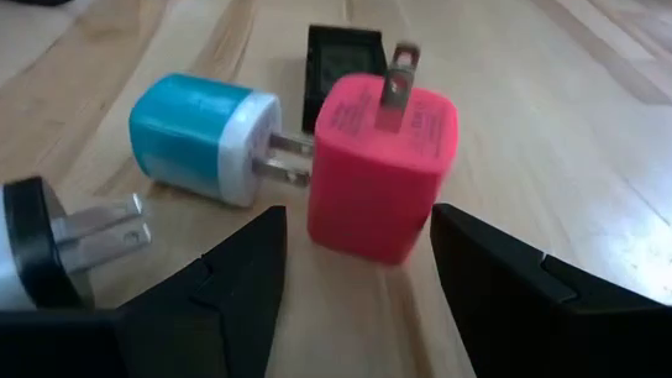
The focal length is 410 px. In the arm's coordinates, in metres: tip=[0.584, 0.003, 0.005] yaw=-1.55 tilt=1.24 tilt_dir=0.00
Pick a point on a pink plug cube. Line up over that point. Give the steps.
Pink plug cube: at (383, 168)
Where the gripper would land: (370, 227)
Gap right in the picture ≈ -0.001 m
Gap up in the picture ≈ -0.005 m (as if seen from straight overhead; perspective puts the point's pixel above the landing spot)
Picture right, in the arm's axes = (cos(yaw), sin(yaw)) = (cos(-1.55), sin(-1.55)) = (0.021, -1.000)
Picture up, in the arm's axes = (-sin(yaw), cos(yaw)) = (1.000, 0.021)
Move = gap right × picture right + gap up × picture up = -0.001 × (0.021, -1.000) + (-0.005) × (1.000, 0.021) = (-0.005, 0.001) m
New position = tip + move = (0.584, 0.003) + (-0.005, 0.001) = (0.579, 0.004) m
Distance to move = √((-0.005)² + 0.001²) = 0.005 m
Lined up already (within 0.02 m)? 0.005 < 0.02, so yes
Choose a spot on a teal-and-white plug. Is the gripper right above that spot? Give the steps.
Teal-and-white plug: at (204, 136)
Where the gripper would land: (370, 227)
Gap right in the picture ≈ -0.045 m
Gap up in the picture ≈ 0.013 m
Picture right, in the arm's axes = (cos(yaw), sin(yaw)) = (cos(-1.55), sin(-1.55)) = (0.021, -1.000)
Picture up, in the arm's axes = (-sin(yaw), cos(yaw)) = (1.000, 0.021)
Move = gap right × picture right + gap up × picture up = -0.045 × (0.021, -1.000) + 0.013 × (1.000, 0.021) = (0.012, 0.045) m
New position = tip + move = (0.584, 0.003) + (0.012, 0.045) = (0.596, 0.048) m
Distance to move = √(0.012² + 0.045²) = 0.047 m
Lined up (within 0.02 m)? 0.047 ≥ 0.02, so no
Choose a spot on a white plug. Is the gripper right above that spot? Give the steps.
White plug: at (11, 247)
Where the gripper would land: (370, 227)
Gap right in the picture ≈ -0.070 m
Gap up in the picture ≈ -0.027 m
Picture right, in the arm's axes = (cos(yaw), sin(yaw)) = (cos(-1.55), sin(-1.55)) = (0.021, -1.000)
Picture up, in the arm's axes = (-sin(yaw), cos(yaw)) = (1.000, 0.021)
Move = gap right × picture right + gap up × picture up = -0.070 × (0.021, -1.000) + (-0.027) × (1.000, 0.021) = (-0.028, 0.069) m
New position = tip + move = (0.584, 0.003) + (-0.028, 0.069) = (0.556, 0.072) m
Distance to move = √((-0.028)² + 0.069²) = 0.074 m
Lined up (within 0.02 m)? 0.074 ≥ 0.02, so no
